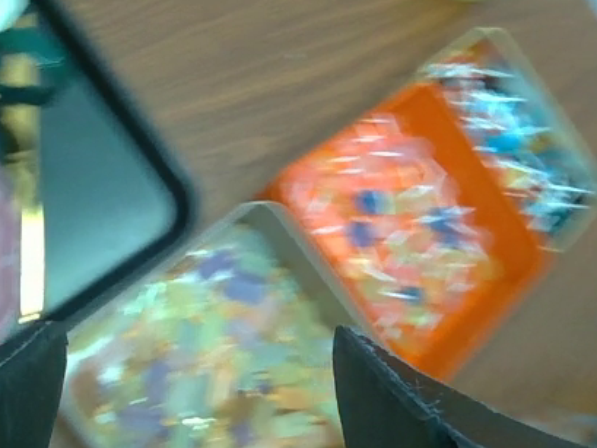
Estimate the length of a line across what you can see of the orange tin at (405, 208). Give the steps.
Real size ≈ 19.5 cm
Edge pixels: (343, 131), (497, 322)
Size in the image = √((497 − 343)² + (322 − 131)²) = 245 px
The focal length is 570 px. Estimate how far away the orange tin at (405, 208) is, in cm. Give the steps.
Depth = focal length × real size / size in the image = 570 × 19.5 / 245 = 45.4 cm
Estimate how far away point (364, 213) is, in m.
0.468
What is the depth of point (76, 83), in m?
0.409
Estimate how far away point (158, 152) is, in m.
0.400
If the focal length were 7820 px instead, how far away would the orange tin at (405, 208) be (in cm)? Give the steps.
Depth = focal length × real size / size in the image = 7820 × 19.5 / 245 = 622.4 cm
